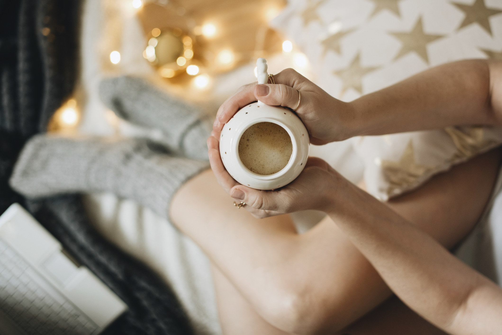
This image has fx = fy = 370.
[INFO] real distance point <362, 274> to the white ceramic mug near <256, 118> (mm): 341
[INFO] closest to lens, point <362, 274> or the white ceramic mug: white ceramic mug
[INFO] foreground pick, point <350, 253> vs point <345, 197>: point <345, 197>
